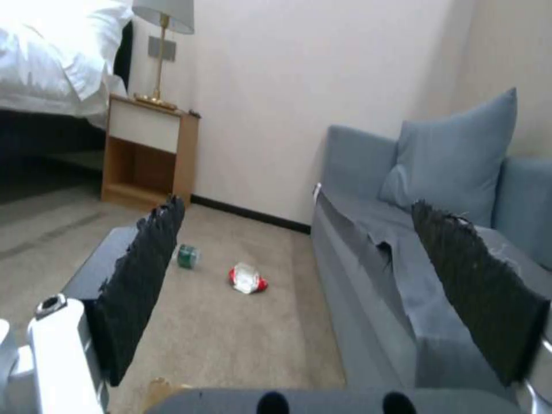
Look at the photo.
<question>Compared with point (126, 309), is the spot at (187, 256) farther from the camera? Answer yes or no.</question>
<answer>Yes</answer>
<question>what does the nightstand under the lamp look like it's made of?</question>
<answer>It looks like it's made of wood.</answer>
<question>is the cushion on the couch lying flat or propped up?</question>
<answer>It's propped up, leaning against the back of the couch.</answer>
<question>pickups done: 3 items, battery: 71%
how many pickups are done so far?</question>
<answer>3 items</answer>
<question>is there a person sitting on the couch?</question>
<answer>No, nobody is on the couch.</answer>
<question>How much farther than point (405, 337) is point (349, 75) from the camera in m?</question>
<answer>1.36 m</answer>
